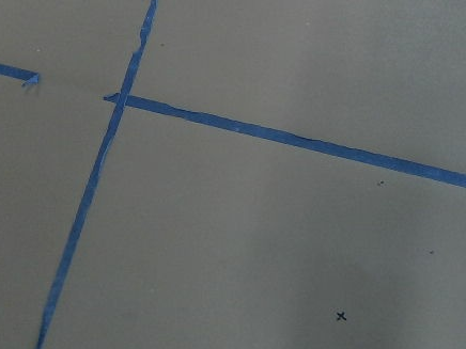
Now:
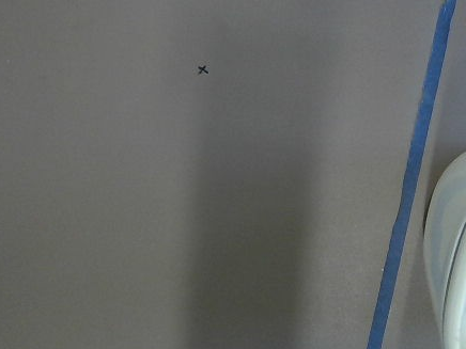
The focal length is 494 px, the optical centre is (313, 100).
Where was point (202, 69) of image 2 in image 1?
[340, 316]
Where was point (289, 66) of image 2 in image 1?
[427, 320]
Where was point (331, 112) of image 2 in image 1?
out of view
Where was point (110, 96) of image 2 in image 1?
[247, 336]
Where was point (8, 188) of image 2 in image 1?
out of view
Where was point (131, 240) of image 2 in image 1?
out of view
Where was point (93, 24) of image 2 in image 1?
[238, 261]
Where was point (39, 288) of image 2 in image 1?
out of view
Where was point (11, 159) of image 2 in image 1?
out of view
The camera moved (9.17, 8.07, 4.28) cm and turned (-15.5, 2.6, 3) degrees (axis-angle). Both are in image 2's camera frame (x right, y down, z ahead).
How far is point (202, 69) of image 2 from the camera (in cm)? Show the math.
Match in image 1: (340, 316)
Lens distortion: small
Corrected for the turn = (340, 316) rotated by (15.5, -2.6, -3) degrees = (323, 169)
Shift in x = 323 - 202 = 121 px
Pixels from centre = 323 - 313 = 10 px
Depth = (focal length * move right - pixels from centre * move ahead) / shift = (494 * 9.17 - 10 * 4.28) / 121 = (4529.98 - 42.8) / 121 = 4487.18 / 121 = 37.1 cm
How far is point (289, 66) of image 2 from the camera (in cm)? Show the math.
Match in image 1: (427, 320)
Lens distortion: small
Corrected for the turn = (427, 320) rotated by (15.5, -2.6, -3) degrees = (403, 168)
Shift in x = 403 - 289 = 114 px
Pixels from centre = 403 - 313 = 90 px
Depth = (focal length * move right - pixels from centre * move ahead) / shift = (494 * 9.17 - 90 * 4.28) / 114 = (4529.98 - 385.2) / 114 = 4144.78 / 114 = 36.4 cm
